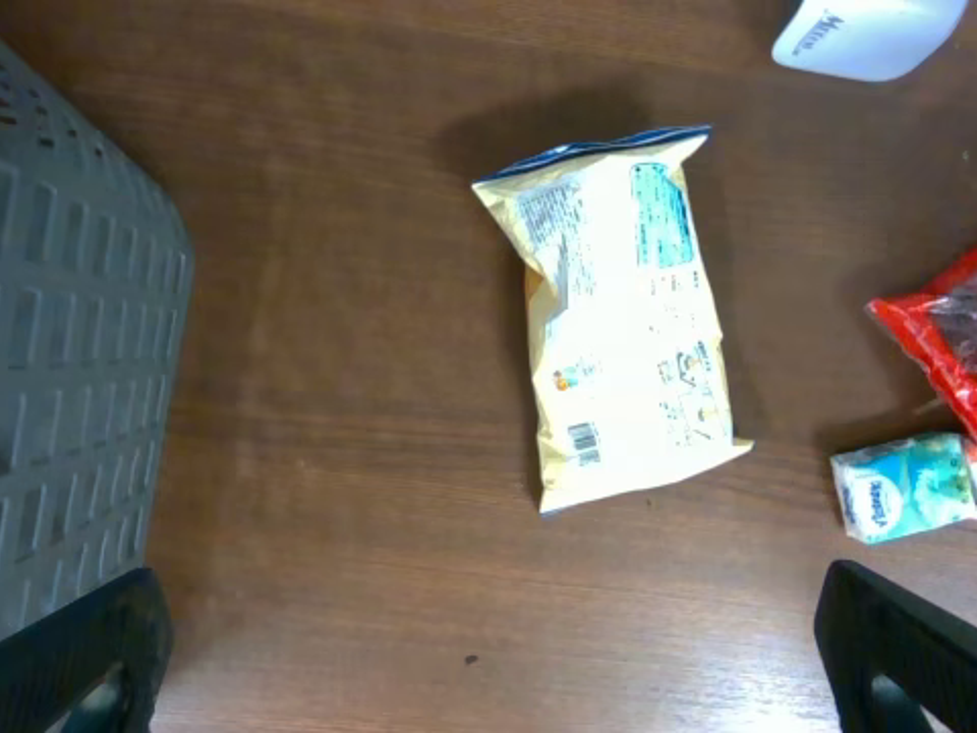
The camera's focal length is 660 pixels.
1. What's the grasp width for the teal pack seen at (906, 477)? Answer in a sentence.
The teal pack seen at (906, 477) is roughly 5.6 cm across.
